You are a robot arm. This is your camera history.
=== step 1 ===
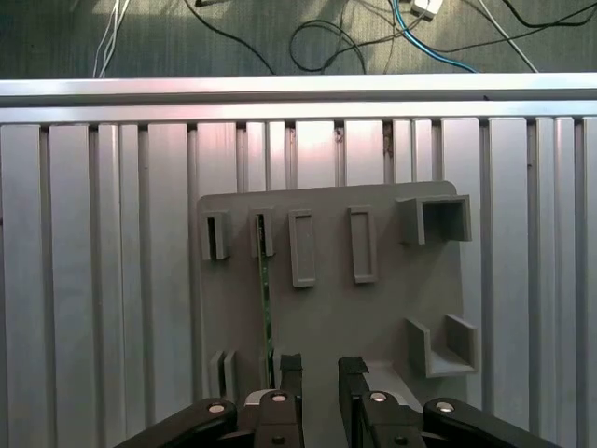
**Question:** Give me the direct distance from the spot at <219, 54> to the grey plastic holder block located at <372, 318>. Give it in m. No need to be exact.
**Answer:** 1.07 m

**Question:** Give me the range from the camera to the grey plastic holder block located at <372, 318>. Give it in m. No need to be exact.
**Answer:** 0.29 m

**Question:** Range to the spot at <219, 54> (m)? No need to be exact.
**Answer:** 1.12 m

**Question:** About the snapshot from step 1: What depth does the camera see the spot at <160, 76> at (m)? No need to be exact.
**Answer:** 1.12 m

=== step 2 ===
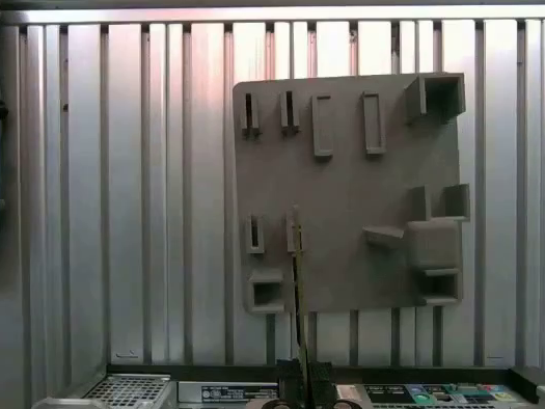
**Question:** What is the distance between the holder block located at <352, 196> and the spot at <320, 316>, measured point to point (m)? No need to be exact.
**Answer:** 0.12 m

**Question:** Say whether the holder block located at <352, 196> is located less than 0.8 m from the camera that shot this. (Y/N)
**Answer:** Y

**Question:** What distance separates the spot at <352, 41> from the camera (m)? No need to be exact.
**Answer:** 0.40 m

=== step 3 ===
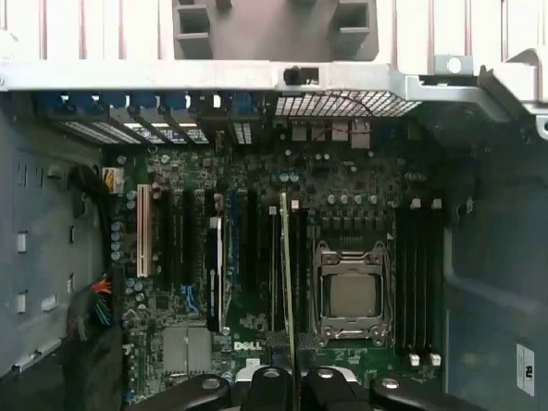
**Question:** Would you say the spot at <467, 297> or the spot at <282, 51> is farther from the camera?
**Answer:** the spot at <282, 51>

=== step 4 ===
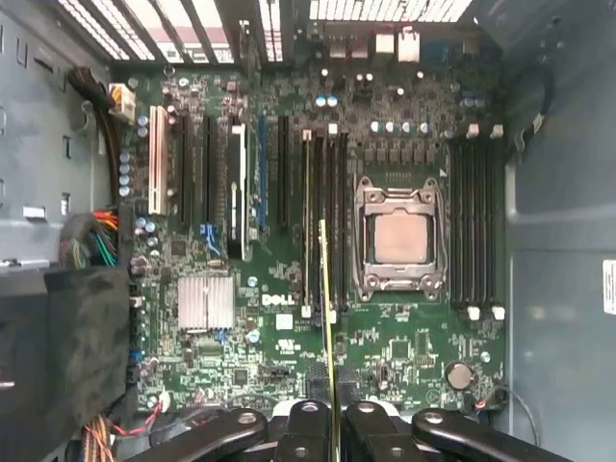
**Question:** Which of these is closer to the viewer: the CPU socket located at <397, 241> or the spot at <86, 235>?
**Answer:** the spot at <86, 235>

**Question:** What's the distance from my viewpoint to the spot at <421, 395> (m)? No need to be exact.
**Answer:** 0.32 m

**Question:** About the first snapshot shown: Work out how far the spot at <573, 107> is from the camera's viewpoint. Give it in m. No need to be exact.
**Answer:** 0.30 m

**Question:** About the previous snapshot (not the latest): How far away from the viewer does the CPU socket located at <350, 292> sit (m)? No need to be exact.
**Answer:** 0.35 m

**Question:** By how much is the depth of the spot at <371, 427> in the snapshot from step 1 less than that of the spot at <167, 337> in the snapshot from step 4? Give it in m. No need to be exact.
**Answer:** 0.22 m

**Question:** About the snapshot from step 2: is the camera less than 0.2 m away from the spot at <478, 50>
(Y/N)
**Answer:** N

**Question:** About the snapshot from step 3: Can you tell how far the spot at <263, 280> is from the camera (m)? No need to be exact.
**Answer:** 0.35 m

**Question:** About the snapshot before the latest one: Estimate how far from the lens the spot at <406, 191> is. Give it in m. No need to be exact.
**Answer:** 0.36 m

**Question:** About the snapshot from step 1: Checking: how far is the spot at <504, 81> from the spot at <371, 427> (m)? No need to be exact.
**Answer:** 0.31 m

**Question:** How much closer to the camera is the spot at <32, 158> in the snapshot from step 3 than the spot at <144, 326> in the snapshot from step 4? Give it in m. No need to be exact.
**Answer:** 0.07 m

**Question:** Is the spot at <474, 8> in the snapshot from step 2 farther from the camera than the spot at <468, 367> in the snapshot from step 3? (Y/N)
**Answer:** Y

